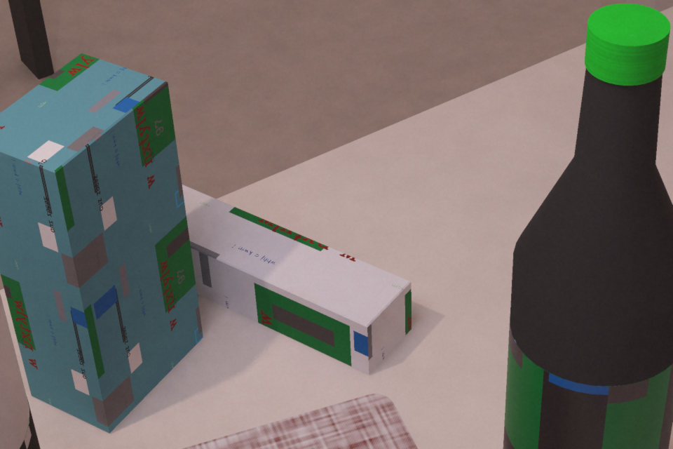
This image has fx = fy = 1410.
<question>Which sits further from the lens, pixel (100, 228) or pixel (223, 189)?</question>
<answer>Pixel (223, 189) is the more distant one.</answer>
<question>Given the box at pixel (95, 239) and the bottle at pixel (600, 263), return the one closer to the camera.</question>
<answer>The bottle, I think.</answer>
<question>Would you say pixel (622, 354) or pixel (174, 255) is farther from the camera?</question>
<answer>pixel (174, 255)</answer>
